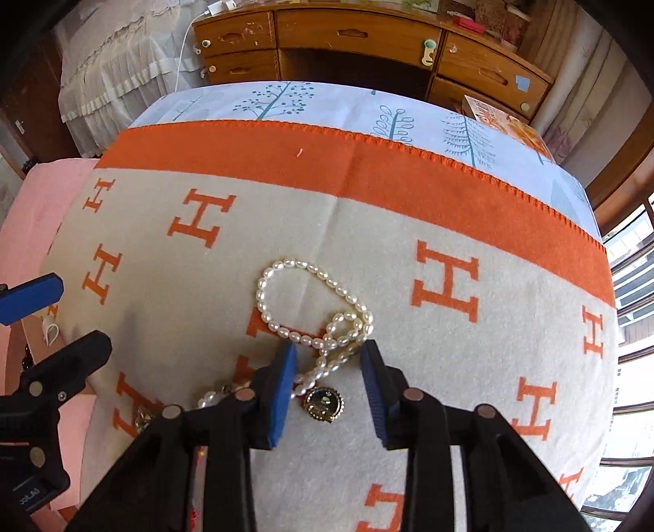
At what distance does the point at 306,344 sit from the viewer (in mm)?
127

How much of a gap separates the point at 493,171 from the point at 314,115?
178 mm

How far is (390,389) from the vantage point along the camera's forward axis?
0.081m

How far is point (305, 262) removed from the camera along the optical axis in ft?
0.469

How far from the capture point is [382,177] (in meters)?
0.169

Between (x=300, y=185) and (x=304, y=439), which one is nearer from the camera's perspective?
(x=304, y=439)

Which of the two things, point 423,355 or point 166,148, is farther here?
point 166,148

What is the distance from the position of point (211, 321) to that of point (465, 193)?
0.201 metres

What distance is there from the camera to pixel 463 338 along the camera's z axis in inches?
5.09

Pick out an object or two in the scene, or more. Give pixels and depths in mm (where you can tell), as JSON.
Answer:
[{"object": "pearl necklace", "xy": [311, 311]}, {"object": "orange-and-cream blanket", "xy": [409, 327], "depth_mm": 132}]

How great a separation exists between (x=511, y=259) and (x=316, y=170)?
15.8 centimetres

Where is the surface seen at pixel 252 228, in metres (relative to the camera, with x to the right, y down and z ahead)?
(-0.049, -0.035, 0.154)

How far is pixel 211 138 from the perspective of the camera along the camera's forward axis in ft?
0.628

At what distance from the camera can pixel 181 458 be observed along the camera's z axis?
0.051m

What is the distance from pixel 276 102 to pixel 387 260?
0.212m

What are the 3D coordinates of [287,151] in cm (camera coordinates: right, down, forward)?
(-3.2, -10.4, 17.9)

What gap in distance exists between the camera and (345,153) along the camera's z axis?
0.585 ft
